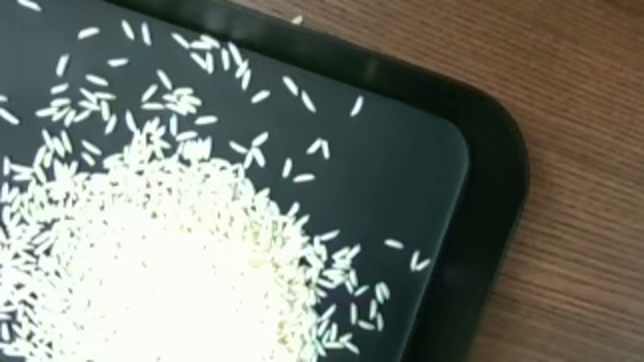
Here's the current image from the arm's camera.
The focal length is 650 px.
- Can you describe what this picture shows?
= A heap of white rice grains, with some scattered loose, lies on a black tray resting on a brown wood-grain surface.
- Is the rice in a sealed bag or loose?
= Loose
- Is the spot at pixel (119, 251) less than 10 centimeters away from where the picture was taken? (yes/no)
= no
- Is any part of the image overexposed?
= Yes, the middle of the rice pile.
